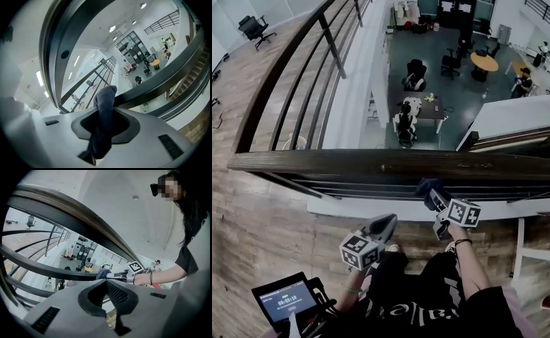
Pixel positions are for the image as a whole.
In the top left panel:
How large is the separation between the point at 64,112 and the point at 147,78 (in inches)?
258.24

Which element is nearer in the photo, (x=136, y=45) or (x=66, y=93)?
(x=66, y=93)

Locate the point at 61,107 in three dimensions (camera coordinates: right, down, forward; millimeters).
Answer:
(-563, 317, 490)

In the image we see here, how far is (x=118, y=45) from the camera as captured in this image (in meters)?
6.868

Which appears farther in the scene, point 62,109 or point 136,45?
point 136,45

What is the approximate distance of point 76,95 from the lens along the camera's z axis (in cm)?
423.7

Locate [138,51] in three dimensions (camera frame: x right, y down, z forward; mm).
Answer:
(5578, -5195, 6527)

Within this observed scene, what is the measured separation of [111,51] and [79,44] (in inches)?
272.51

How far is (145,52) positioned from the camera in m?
6.116

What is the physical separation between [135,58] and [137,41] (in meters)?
2.901

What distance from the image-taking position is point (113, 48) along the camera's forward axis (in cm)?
710.6

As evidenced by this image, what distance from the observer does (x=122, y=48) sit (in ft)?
22.954

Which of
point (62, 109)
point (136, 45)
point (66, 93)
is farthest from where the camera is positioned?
point (136, 45)

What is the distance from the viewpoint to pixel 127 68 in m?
8.209

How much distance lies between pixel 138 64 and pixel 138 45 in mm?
3248

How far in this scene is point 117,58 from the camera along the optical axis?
7813 mm

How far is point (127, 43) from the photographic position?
6.377 meters

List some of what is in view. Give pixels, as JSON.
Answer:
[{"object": "handrail", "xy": [52, 49]}, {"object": "cloth", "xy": [105, 98]}]
